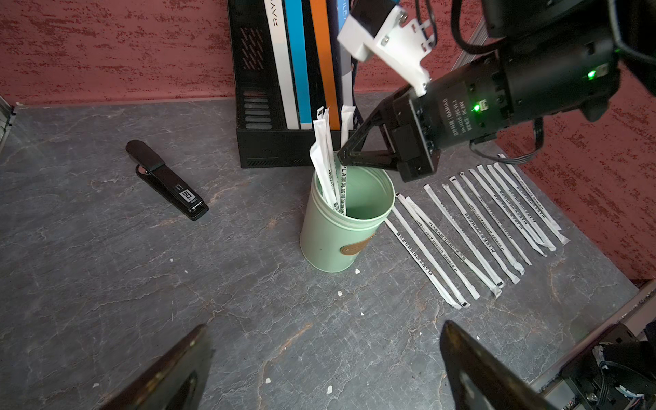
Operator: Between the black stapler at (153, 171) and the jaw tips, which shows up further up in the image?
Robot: The black stapler at (153, 171).
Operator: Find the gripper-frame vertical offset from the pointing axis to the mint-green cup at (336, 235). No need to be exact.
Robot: 8 cm down.
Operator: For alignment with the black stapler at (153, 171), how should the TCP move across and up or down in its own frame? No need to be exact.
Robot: 27 cm left, 3 cm down.
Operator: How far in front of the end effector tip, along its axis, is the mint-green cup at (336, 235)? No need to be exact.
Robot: ~18 cm.
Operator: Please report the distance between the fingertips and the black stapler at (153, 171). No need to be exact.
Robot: ~39 cm.
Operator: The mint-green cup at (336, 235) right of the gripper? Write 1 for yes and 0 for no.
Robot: 1
